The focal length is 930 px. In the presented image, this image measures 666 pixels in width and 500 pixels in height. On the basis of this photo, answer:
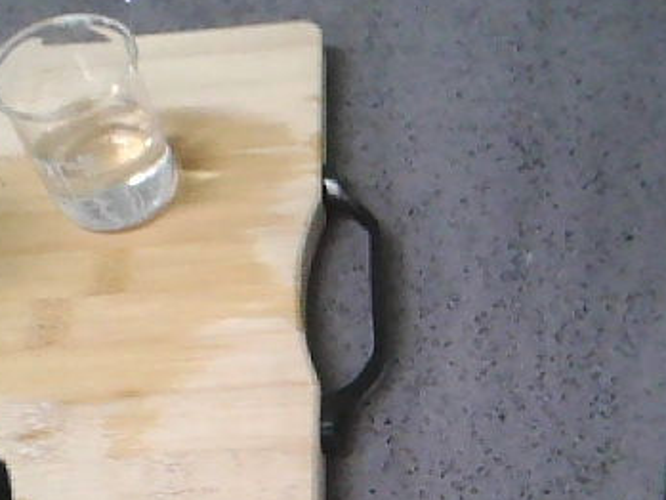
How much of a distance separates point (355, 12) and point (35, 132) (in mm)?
177

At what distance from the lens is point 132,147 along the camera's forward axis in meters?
0.313

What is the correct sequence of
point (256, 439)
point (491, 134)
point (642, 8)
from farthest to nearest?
point (642, 8) → point (491, 134) → point (256, 439)

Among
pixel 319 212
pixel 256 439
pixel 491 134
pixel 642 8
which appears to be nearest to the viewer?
pixel 256 439

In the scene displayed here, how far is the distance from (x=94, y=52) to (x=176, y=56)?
0.082 metres

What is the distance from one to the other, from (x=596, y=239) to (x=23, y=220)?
20.4cm

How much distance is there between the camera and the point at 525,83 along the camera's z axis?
0.378 meters

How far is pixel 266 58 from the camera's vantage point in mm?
379

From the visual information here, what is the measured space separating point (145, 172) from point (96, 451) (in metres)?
0.099

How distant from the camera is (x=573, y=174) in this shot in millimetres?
343

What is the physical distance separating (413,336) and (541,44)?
0.154 m

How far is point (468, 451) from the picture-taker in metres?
0.278

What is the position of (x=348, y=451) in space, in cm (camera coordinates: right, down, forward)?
(0.5, 6.1, 28.3)

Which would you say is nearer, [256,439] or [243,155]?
[256,439]

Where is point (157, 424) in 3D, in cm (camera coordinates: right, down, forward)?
(-5.2, 5.2, 28.0)

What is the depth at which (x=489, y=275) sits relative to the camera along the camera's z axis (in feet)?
1.046

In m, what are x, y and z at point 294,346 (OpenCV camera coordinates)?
(-0.012, 0.030, 0.290)

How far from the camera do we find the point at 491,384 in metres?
0.292

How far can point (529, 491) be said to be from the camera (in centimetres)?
26.8

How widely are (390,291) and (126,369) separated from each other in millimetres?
91

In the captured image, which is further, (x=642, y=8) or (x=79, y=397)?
(x=642, y=8)

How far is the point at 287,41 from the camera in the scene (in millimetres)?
384

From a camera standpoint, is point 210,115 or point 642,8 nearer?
point 210,115
